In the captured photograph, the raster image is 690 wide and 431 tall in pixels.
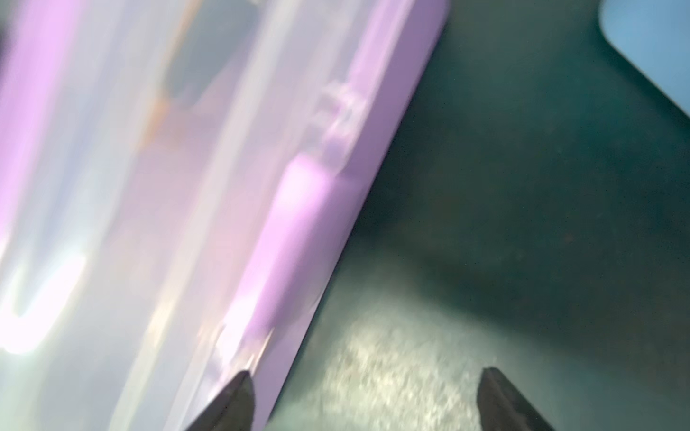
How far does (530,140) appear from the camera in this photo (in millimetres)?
147

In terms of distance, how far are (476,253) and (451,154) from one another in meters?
0.047

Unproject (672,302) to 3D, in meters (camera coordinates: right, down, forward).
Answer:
(0.135, 0.033, 0.127)

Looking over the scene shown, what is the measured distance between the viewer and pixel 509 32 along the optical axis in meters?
0.153

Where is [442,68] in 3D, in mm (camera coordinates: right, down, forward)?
(50, -70, 162)

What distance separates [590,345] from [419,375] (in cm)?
7.6

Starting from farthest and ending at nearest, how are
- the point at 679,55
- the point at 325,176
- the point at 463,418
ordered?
1. the point at 463,418
2. the point at 679,55
3. the point at 325,176

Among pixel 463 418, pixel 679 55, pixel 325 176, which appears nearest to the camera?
pixel 325 176

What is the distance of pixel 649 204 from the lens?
0.431 feet

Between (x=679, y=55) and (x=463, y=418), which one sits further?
(x=463, y=418)

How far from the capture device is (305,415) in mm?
178

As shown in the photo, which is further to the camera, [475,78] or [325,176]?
[475,78]

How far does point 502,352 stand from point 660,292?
6.7 cm

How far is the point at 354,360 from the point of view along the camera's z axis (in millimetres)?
170

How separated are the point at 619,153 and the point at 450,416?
13.6cm

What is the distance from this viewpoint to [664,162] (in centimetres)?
13.1

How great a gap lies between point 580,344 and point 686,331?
3.9cm

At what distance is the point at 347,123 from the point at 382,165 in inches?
2.89

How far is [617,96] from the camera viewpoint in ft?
0.450

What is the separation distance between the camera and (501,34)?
0.154m

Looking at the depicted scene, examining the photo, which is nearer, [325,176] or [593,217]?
[325,176]

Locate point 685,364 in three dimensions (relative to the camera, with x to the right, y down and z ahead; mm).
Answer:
(138, 57, 125)

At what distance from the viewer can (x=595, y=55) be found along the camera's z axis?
141 mm
